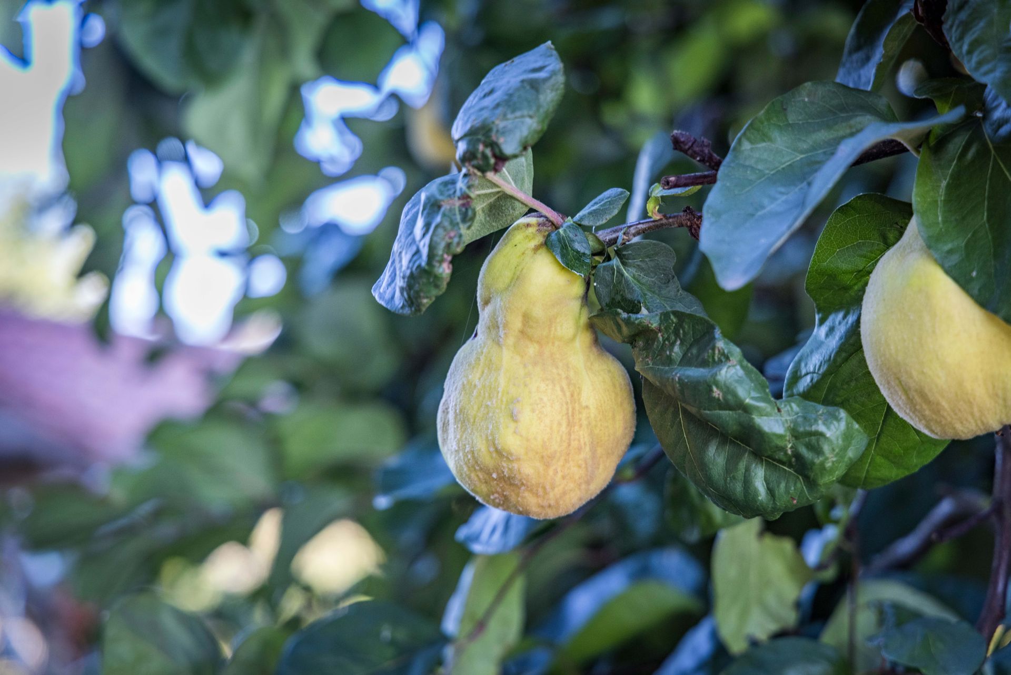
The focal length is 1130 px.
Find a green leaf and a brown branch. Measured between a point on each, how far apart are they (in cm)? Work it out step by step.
Green leaf: at (843, 344), depth ~ 41.4 cm
Brown branch: at (711, 176), depth ~ 39.7 cm
Offset across the image ~ 7.8 cm
Depth offset = 41.4 - 39.7 = 1.7 cm
Distance = sqrt(offset across the image**2 + depth offset**2) = sqrt(7.8**2 + 1.7**2) = 8.0 cm
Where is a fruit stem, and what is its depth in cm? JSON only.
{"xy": [652, 226], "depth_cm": 39.9}
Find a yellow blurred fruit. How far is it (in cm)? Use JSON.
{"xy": [534, 387], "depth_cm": 38.9}
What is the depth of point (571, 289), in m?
0.404
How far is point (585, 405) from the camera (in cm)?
39.3
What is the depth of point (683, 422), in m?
0.394
